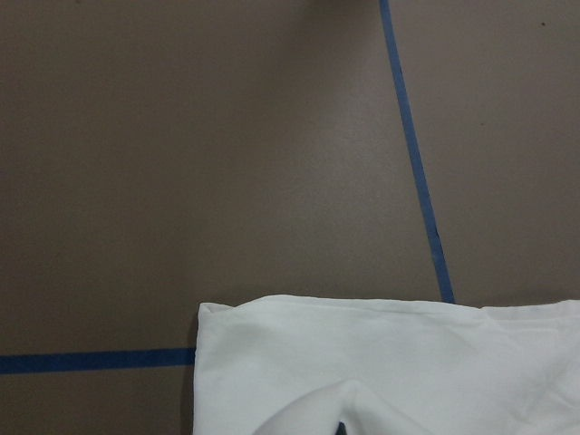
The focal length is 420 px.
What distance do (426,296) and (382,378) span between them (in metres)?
0.068

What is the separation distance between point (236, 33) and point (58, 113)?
161 mm

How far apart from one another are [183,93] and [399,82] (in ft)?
0.626

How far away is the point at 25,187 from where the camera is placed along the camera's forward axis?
28.2 cm

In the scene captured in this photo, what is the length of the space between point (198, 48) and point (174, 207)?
0.148m

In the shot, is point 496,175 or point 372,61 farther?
point 372,61

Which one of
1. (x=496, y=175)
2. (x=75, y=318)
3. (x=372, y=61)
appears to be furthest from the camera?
(x=372, y=61)

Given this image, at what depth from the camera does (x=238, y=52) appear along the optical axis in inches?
14.19

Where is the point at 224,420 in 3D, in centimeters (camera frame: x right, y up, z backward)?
(-3.7, -11.4, -23.9)

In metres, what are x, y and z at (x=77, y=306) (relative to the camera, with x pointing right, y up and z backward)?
(-0.131, -0.053, -0.259)

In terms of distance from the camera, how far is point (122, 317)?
0.261 metres

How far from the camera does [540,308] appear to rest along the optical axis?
1.018 ft

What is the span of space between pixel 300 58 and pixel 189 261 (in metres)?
0.206

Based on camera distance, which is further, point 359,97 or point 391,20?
point 391,20

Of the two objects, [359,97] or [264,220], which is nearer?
[264,220]

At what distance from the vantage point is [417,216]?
33.0cm

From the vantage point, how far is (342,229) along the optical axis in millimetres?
312

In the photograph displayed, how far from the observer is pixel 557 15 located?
46.3 cm

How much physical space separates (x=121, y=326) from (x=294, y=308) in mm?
108

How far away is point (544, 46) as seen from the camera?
0.438 m

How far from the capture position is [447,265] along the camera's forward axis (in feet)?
1.039

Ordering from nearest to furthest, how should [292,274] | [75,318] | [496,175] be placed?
[75,318] → [292,274] → [496,175]

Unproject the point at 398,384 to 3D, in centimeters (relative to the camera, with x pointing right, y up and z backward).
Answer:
(7.0, -10.6, -27.2)
